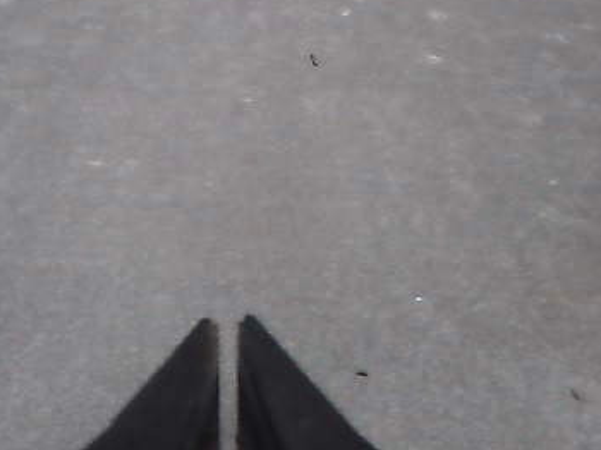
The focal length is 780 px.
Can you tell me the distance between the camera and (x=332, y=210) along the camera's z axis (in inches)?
13.92

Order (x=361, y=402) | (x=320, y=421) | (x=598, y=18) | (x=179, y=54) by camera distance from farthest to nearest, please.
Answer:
(x=598, y=18) > (x=179, y=54) > (x=361, y=402) > (x=320, y=421)

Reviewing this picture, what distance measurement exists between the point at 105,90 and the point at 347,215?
16.2 cm

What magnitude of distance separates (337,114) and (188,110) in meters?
0.082

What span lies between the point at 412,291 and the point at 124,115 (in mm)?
181

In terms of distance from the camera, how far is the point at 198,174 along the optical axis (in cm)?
36.5

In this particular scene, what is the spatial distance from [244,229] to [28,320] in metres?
0.099

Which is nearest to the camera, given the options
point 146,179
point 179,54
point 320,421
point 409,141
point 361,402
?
point 320,421

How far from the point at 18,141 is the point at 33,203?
2.09 inches

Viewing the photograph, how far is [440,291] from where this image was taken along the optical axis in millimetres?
319

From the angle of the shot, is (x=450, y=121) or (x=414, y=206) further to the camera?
(x=450, y=121)

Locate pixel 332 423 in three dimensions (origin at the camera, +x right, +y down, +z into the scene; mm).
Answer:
(3, 22, 92)

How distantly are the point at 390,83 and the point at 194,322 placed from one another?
22.7 centimetres

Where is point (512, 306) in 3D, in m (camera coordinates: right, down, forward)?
(0.082, 0.031, 0.316)

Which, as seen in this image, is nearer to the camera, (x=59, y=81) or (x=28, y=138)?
(x=28, y=138)

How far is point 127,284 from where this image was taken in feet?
0.989

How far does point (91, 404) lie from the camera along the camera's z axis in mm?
256

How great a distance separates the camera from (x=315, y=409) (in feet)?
0.312

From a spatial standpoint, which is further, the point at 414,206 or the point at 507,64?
the point at 507,64

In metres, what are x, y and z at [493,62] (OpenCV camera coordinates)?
(0.120, -0.102, 0.494)

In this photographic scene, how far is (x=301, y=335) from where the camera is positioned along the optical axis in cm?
29.1

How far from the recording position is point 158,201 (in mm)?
346

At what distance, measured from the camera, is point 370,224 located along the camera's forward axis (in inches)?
13.71
